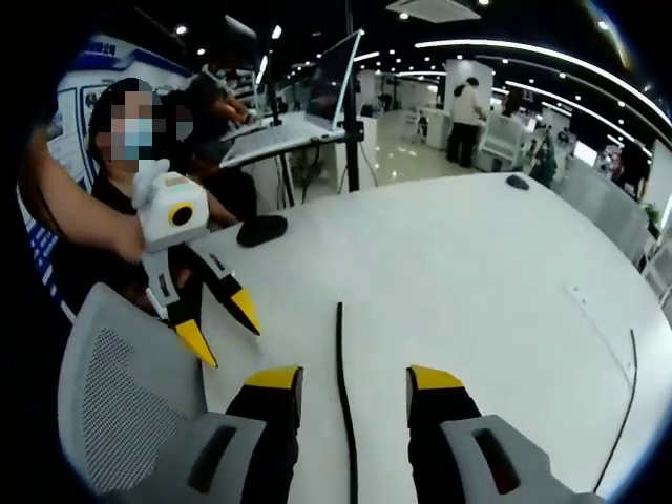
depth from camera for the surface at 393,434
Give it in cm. approximately 16.3 cm
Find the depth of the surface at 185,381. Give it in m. approximately 0.189 m
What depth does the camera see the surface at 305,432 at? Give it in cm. approximately 16.8 cm
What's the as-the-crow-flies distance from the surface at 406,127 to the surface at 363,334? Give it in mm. approximately 4962 mm
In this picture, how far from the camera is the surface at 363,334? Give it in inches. approximately 9.9 in
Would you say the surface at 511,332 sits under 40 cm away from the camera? yes
